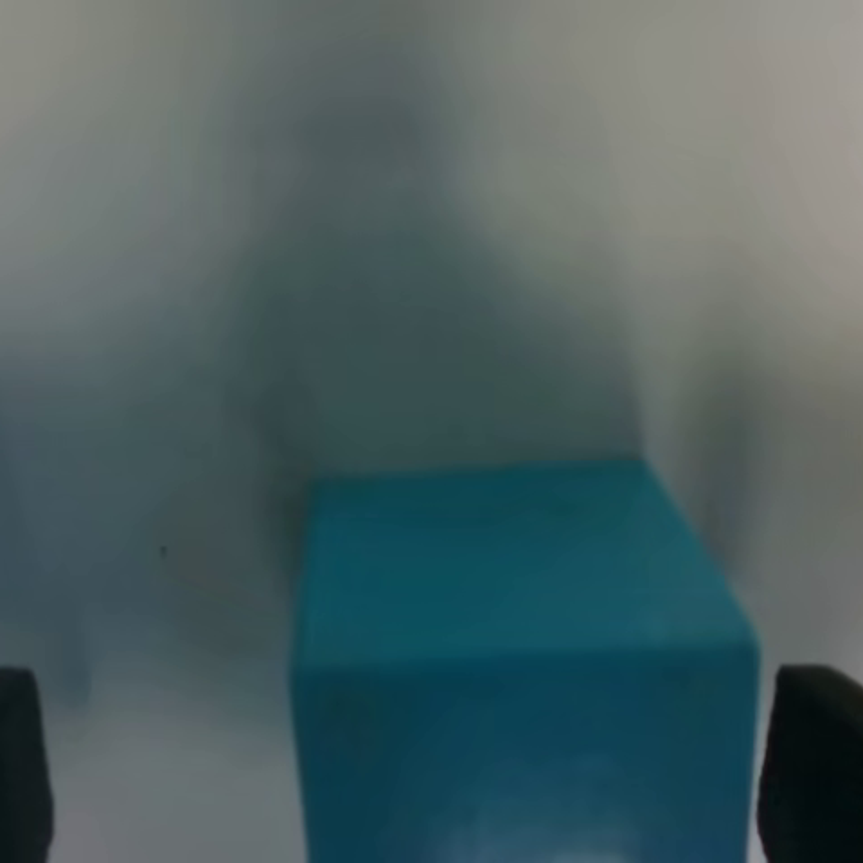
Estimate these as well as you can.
* **gripper-frame offset to the blue cube:** 1 centimeter right, then 2 centimeters up, then 2 centimeters back
